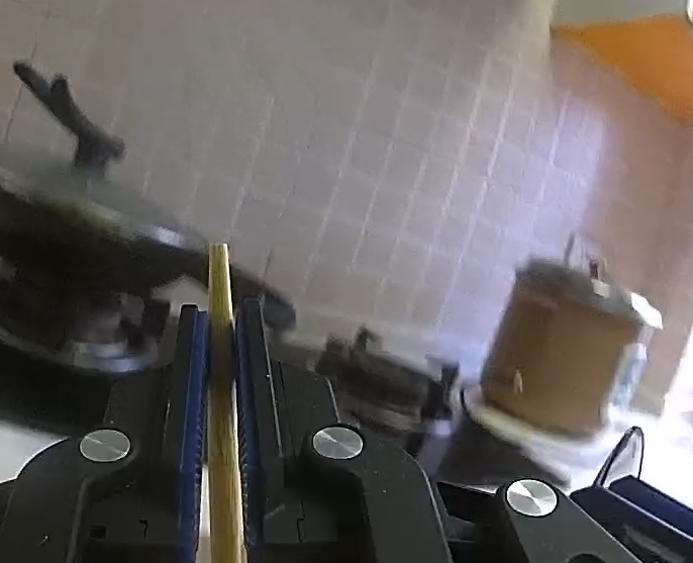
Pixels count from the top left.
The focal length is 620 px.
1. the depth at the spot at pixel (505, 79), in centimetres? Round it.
113 cm
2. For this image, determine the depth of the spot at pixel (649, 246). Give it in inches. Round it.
57 in
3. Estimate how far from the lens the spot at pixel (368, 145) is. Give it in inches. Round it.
41 in
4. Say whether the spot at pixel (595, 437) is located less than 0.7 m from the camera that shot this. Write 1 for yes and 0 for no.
0
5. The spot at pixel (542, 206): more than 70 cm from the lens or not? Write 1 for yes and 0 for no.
1
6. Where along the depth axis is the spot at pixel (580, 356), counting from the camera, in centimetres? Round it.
92 cm
